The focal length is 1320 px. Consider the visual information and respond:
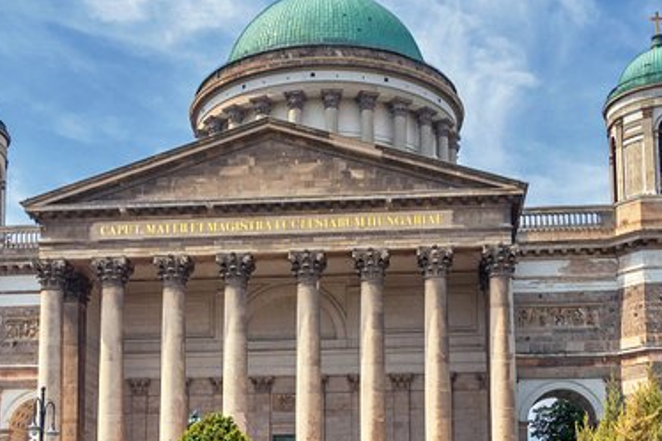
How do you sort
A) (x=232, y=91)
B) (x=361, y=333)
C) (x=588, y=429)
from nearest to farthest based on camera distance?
(x=588, y=429), (x=361, y=333), (x=232, y=91)

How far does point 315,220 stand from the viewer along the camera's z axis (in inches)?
1880

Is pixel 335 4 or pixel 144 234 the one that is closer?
pixel 144 234

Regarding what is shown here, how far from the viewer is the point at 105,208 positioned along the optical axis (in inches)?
1915

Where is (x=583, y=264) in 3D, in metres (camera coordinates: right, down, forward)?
(10.08, 1.76, 52.99)

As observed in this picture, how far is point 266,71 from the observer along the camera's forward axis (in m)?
60.3

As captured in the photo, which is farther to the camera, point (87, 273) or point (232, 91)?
point (232, 91)

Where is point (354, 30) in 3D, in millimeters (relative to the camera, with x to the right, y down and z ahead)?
(1119, -8869, 61883)

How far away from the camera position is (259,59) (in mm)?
60631

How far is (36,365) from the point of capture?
54092mm

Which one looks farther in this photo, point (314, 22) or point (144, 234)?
point (314, 22)

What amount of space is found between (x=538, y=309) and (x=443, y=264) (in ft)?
25.6

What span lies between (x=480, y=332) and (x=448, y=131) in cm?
1344

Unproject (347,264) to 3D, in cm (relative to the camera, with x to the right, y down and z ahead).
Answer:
(65, 171, 5138)

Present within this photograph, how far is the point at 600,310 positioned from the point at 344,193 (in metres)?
12.4

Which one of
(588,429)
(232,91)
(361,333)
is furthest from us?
(232,91)

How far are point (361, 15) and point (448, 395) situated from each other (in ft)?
75.9

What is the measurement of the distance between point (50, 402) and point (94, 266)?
203 inches

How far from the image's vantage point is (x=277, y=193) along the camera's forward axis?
47.9 meters

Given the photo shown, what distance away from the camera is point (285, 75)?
196ft

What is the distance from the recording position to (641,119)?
5348cm

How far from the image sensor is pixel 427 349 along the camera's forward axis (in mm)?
47060

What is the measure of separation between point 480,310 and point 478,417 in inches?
166
